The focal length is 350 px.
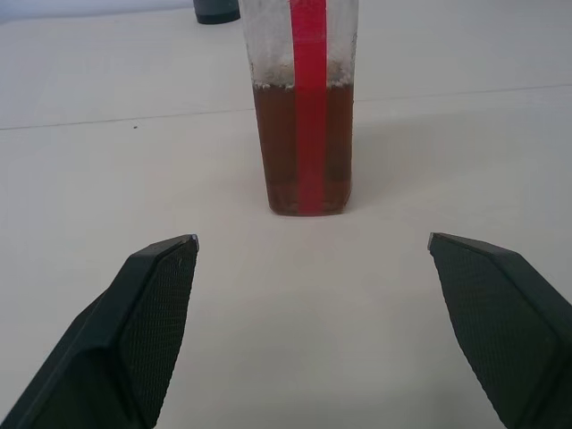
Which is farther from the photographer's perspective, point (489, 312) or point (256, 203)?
point (256, 203)

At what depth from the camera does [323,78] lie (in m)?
0.152

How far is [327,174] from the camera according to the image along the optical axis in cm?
17.7

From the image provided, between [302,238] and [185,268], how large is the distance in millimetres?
97

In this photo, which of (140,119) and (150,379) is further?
(140,119)

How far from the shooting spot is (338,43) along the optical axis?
143 mm

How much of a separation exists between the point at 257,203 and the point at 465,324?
5.42 inches

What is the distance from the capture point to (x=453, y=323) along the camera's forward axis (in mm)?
88

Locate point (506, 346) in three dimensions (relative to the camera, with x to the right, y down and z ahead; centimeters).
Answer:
(4.3, 2.6, 6.9)

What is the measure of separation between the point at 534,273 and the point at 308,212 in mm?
127

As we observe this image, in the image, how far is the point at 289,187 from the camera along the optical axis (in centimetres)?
18.2

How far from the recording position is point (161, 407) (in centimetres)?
7.2

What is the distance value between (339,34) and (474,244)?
0.102 meters

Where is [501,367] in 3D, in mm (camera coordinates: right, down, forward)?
(43, 30, 70)

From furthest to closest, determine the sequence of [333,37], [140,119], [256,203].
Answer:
[140,119], [256,203], [333,37]

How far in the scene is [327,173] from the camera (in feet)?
0.580

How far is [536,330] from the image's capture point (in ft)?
0.201

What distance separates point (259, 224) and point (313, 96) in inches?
2.84

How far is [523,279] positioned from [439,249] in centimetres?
2.9

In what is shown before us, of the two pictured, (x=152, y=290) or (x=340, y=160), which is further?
(x=340, y=160)

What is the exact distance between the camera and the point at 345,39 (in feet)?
0.470

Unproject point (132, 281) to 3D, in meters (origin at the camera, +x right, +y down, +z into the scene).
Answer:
(-0.030, 0.013, 0.068)

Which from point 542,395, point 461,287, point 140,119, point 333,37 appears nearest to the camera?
point 542,395
